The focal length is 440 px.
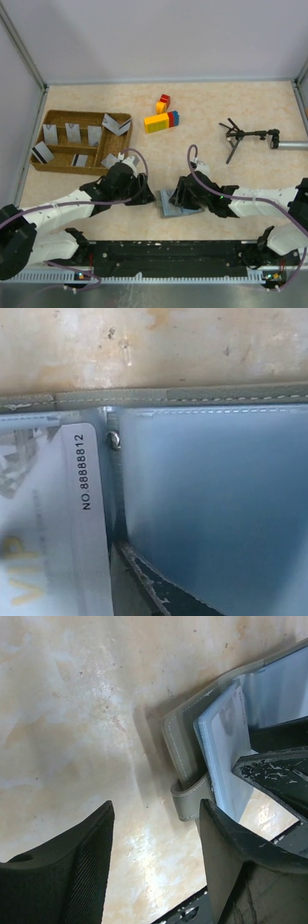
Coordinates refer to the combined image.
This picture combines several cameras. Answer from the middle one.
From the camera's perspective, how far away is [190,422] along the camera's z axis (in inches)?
4.75

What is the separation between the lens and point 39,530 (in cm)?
13.6

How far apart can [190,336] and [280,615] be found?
0.080 meters

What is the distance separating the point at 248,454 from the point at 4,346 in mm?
92

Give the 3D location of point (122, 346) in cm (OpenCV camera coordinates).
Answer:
(-1.0, -3.5, 13.6)

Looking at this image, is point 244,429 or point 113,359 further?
point 113,359

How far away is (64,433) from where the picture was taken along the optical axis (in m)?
0.129

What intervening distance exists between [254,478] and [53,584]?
0.072 meters

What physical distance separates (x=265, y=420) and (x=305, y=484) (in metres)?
0.019

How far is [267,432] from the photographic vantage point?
0.382ft

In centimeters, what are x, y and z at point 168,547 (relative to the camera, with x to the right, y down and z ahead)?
(0.4, 2.5, 13.0)

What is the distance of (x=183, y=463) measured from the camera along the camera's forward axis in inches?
4.84

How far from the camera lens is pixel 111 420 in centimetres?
13.1

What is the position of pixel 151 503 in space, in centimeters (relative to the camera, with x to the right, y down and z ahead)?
(-0.1, 1.2, 12.8)

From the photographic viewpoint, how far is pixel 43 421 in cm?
12.9

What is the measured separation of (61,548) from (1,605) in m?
0.032

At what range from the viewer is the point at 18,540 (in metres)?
0.138

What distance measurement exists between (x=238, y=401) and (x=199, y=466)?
0.77 inches

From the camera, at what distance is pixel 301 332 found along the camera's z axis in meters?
0.119
